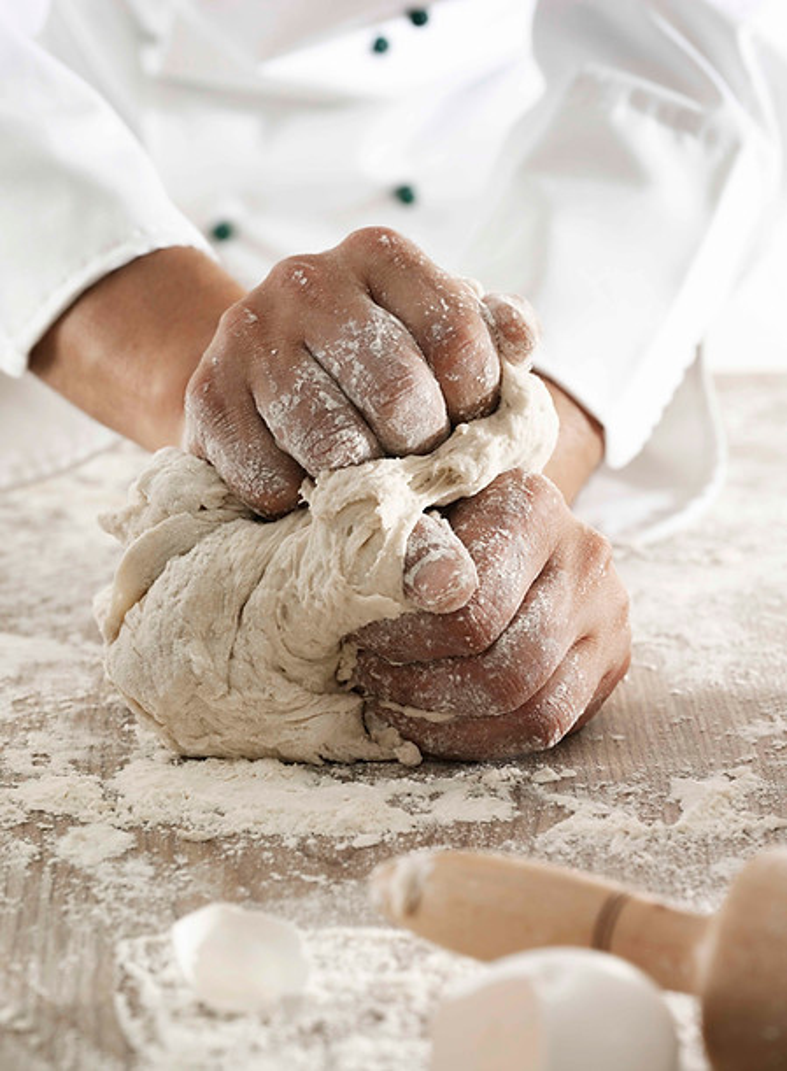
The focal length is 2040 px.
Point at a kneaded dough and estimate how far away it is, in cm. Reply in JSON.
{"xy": [283, 589], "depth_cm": 54.5}
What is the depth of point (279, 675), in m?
0.555
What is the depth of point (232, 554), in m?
0.552
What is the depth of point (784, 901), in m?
0.406
